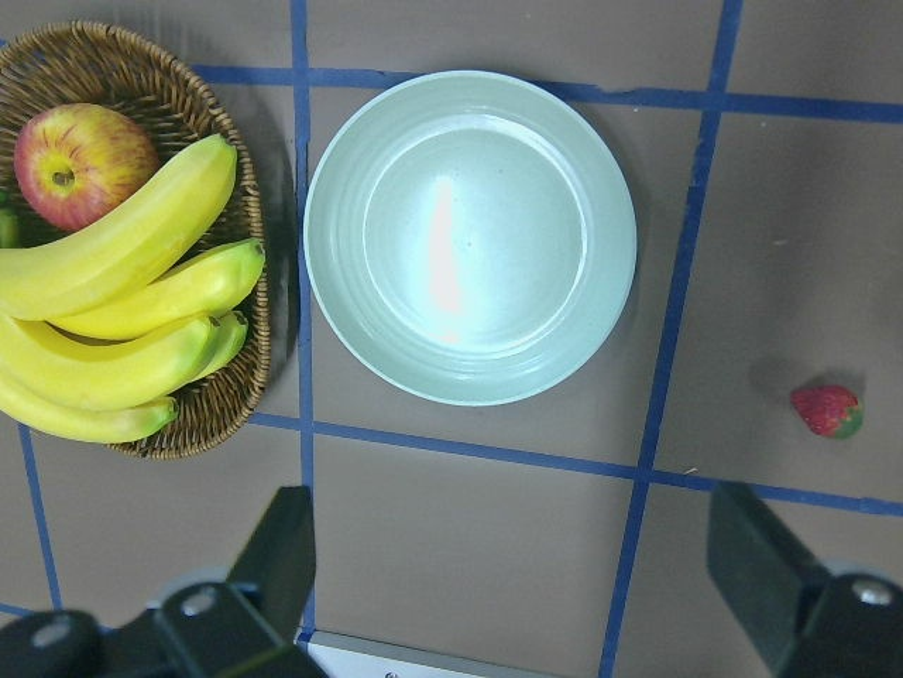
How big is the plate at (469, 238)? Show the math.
Actual size ≈ 19.6 cm
Opposite edges: (471, 71), (471, 406)
Apparent size = 406 - 71 = 335 px
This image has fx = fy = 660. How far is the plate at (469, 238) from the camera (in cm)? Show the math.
Distance = focal length * actual size / apparent size = 660 * 19.6 / 335 = 38.6 cm
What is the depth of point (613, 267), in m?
0.38
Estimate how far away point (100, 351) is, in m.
0.40
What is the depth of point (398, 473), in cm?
47.4
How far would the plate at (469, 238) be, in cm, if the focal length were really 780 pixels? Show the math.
Distance = focal length * actual size / apparent size = 780 * 19.6 / 335 = 45.6 cm
